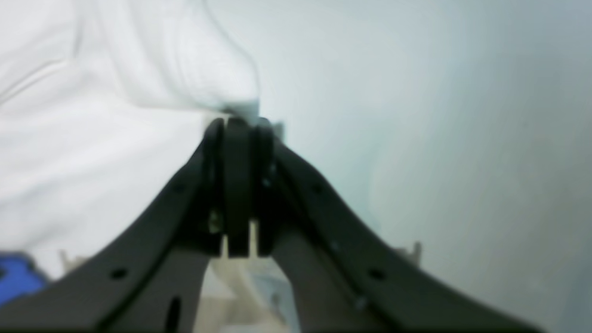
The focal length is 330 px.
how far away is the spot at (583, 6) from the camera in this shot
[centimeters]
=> about 17.7 cm
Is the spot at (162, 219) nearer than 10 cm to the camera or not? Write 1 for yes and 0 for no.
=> 1
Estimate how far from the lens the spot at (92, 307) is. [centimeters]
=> about 4.8 cm
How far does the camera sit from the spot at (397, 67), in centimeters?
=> about 16.4 cm
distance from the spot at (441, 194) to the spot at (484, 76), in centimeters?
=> about 6.3 cm
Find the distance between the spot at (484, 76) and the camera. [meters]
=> about 0.173 m
